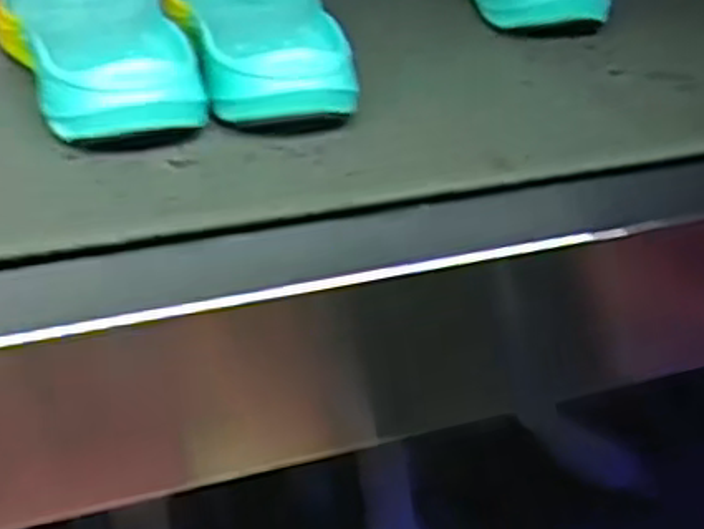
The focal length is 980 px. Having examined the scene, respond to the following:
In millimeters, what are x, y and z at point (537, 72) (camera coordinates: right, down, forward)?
(105, -108, 561)

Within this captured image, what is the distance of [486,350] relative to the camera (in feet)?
2.849

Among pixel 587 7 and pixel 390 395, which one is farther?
pixel 390 395

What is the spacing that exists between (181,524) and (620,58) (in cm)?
51.4

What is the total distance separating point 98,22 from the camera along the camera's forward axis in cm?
54.6

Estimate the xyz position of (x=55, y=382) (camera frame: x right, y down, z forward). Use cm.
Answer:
(-22.5, 9.0, 74.8)

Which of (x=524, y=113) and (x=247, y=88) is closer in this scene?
(x=247, y=88)

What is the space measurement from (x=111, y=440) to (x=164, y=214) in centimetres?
37.9

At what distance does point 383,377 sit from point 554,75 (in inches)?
14.57

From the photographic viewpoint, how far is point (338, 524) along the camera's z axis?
803 millimetres

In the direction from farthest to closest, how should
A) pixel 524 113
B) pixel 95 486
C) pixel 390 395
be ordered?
1. pixel 390 395
2. pixel 95 486
3. pixel 524 113

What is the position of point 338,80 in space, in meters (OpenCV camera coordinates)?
(-0.006, -0.087, 0.479)

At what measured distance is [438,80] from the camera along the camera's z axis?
556 mm

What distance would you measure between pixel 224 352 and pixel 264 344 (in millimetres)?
34

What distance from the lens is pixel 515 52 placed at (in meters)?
0.583

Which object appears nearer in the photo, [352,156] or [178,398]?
[352,156]

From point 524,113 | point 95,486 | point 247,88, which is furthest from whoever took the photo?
point 95,486

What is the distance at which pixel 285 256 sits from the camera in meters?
0.586

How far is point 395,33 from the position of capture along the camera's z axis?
610mm

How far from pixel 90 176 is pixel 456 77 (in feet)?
0.721

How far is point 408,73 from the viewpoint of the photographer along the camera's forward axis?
0.562 m

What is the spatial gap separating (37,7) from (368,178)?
8.76 inches

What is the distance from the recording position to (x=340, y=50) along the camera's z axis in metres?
0.485
